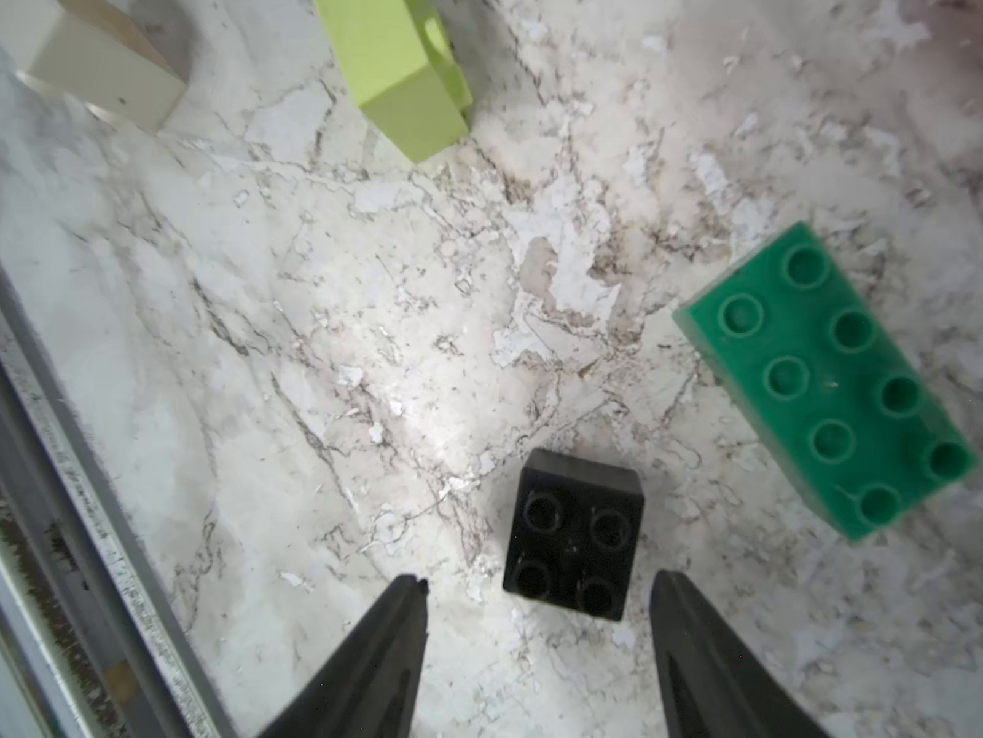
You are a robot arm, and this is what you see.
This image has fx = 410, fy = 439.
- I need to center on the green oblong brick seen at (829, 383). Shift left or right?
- Right
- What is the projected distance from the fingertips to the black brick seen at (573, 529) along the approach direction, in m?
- 0.012 m
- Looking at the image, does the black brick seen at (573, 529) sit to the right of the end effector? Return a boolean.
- True
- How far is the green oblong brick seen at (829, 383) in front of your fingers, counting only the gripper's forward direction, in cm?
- 2.1 cm
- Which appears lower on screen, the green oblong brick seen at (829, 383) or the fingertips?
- The fingertips
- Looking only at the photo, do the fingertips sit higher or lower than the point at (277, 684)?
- Higher
